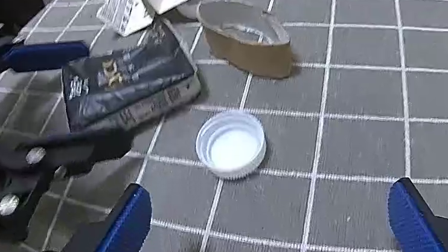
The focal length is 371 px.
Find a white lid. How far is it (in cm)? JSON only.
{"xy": [232, 144], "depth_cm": 17.1}
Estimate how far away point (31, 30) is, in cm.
27.2
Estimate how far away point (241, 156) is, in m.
0.166
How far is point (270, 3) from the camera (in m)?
0.241
